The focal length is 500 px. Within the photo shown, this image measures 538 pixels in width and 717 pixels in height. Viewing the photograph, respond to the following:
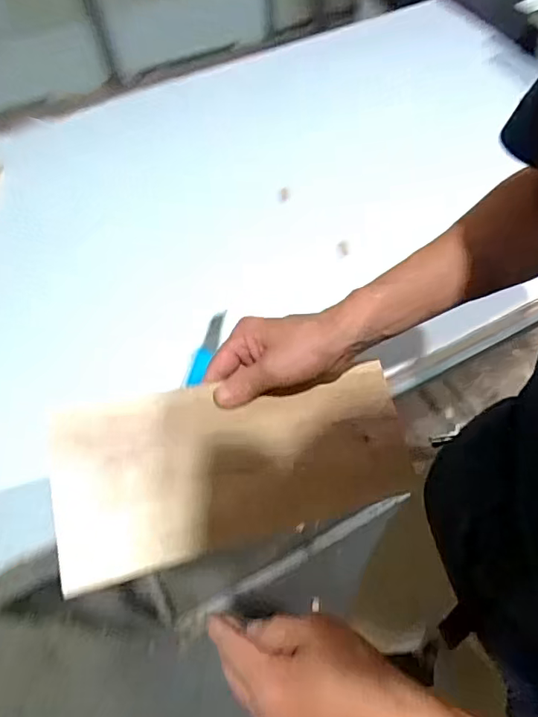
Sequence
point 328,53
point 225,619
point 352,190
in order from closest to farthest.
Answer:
point 225,619 → point 328,53 → point 352,190

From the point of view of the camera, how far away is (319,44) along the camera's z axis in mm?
1015

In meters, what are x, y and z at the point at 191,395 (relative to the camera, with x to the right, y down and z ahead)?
(-0.064, 0.031, 0.427)

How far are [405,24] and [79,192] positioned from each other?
2.527ft

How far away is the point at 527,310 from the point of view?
0.615 m

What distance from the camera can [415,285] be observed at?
0.406 meters

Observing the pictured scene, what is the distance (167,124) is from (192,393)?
2.704 feet

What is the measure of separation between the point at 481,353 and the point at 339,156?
0.740 meters

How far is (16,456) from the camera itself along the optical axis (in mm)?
599

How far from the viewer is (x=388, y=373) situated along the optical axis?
1.848ft

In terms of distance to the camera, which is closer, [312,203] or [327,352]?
[327,352]

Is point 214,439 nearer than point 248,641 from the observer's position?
No

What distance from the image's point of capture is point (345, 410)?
18.43 inches

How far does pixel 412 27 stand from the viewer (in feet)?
3.385

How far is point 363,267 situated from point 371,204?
0.184m

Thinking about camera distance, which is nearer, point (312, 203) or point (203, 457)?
point (203, 457)

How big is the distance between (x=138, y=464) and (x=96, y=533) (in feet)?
0.179

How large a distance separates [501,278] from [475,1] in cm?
99.3

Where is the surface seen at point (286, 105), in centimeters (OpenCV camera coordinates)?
(4.0, -53.8, 105.6)

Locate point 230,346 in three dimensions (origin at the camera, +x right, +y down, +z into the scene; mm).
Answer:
(-32, -11, 431)

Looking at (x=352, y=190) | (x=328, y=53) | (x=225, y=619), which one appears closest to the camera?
(x=225, y=619)

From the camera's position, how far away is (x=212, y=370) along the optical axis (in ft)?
1.432

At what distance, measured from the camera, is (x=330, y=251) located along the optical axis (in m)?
1.344
